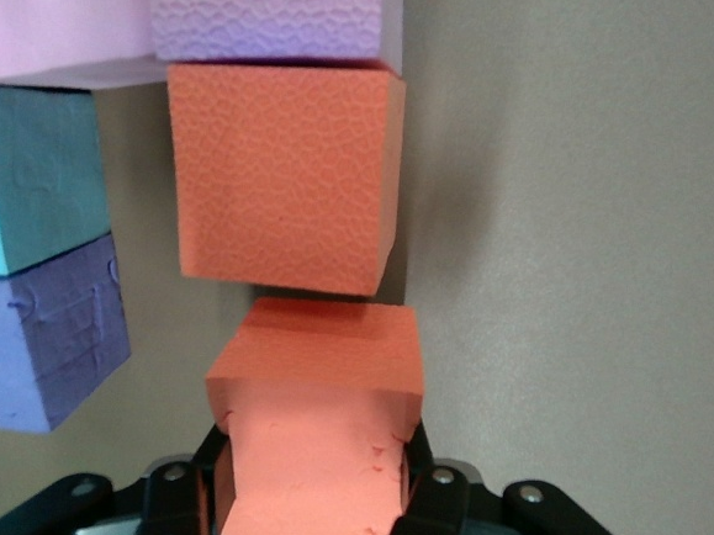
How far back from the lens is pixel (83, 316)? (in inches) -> About 7.6 in
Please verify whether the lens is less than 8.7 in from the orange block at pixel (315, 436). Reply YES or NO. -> YES
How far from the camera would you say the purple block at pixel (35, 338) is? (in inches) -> About 6.6 in
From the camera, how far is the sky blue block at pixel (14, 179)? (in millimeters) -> About 155 mm
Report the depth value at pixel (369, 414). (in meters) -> About 0.124 m
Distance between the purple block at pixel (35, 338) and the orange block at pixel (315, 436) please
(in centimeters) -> About 11.3 cm
